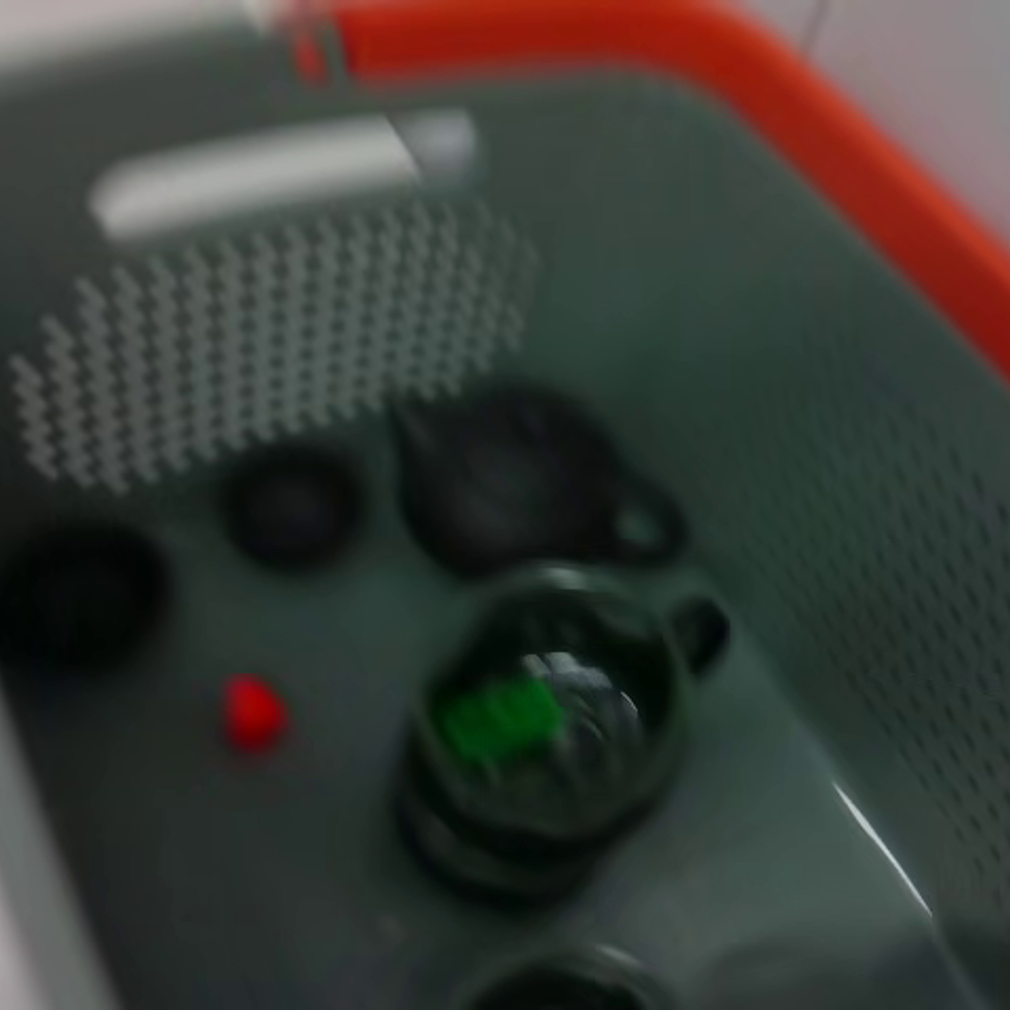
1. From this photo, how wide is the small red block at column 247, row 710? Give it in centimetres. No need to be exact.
2 cm
